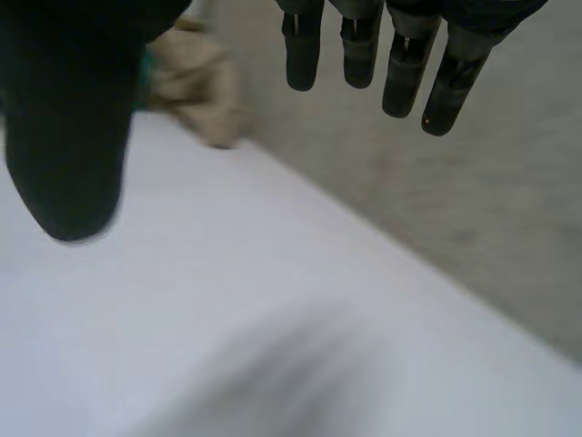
Which of these two is further from the camera: point [251, 77], the tan garment seen at [195, 86]? Reply in plain English.
Answer: Between point [251, 77] and the tan garment seen at [195, 86], the one lying at greater depth is point [251, 77].
How far away does point [534, 201] sit from the point where this was shot? (Unit: metres) Reply in plain English.
Answer: The camera sees point [534, 201] at a depth of 0.516 m.
Can you tell how much farther the camera is from point [140, 142] than from point [345, 369]? (Unit: metres) Reply in plain English.
Answer: From the camera, point [140, 142] is more distant than point [345, 369] by 0.243 m.
Distance from the tan garment seen at [195, 86] to point [446, 280]? (Unit: metres) Reply in plain English.
Answer: Going straight from point [446, 280] to the tan garment seen at [195, 86] covers 0.578 m.
Point [384, 164] — depth? (Unit: metres) Reply in plain English.
Answer: Point [384, 164] has a depth from the camera of 0.646 m.
Between point [318, 305] and point [446, 280], which is at greater depth? Reply in plain English.
Answer: Between point [318, 305] and point [446, 280], the greater distance from the camera belongs to point [446, 280].
